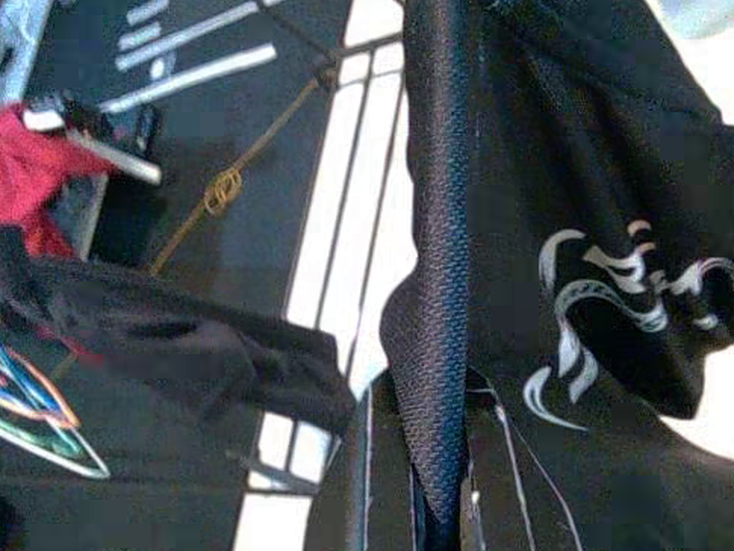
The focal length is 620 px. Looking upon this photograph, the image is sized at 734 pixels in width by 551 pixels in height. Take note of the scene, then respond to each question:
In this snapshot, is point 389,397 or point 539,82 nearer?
point 389,397

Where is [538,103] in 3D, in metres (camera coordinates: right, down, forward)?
(0.040, -0.040, 0.146)

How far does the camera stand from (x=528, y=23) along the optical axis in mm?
136

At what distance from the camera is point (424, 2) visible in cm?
10.5

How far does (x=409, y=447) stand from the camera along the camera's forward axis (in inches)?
3.07

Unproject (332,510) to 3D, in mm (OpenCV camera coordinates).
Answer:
(-4, 29, 74)

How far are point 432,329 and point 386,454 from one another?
0.02 m

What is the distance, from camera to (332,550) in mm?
69

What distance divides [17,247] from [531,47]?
76.7 cm

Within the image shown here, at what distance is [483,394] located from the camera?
0.281 ft

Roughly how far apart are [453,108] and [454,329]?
0.113 ft

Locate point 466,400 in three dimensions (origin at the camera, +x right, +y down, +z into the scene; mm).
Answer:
(14, 17, 84)

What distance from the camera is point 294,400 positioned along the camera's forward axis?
0.98 m

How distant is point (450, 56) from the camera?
0.10m

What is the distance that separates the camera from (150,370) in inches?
31.77

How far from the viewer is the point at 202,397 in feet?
2.75
